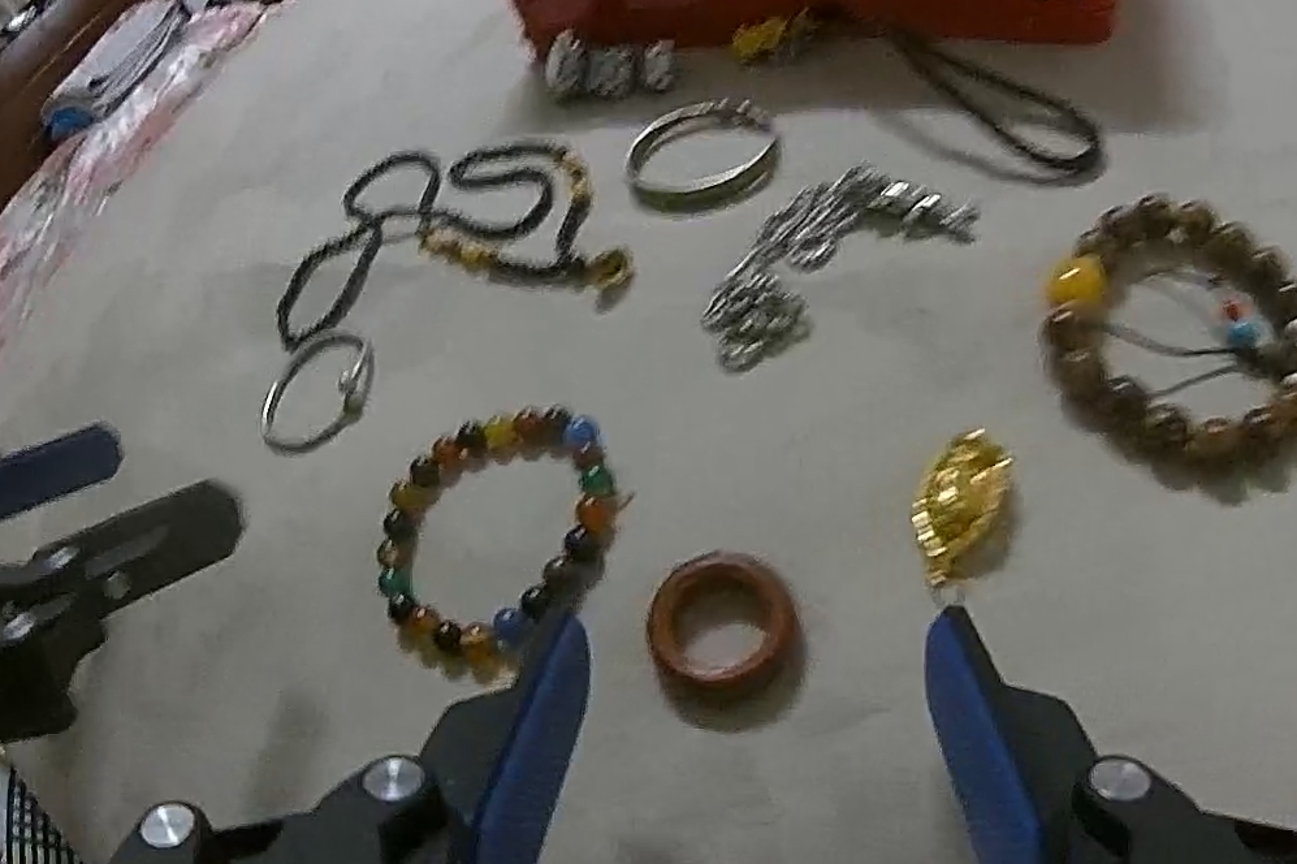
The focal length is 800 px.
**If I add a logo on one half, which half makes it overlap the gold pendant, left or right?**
right

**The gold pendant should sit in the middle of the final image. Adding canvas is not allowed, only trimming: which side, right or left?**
left

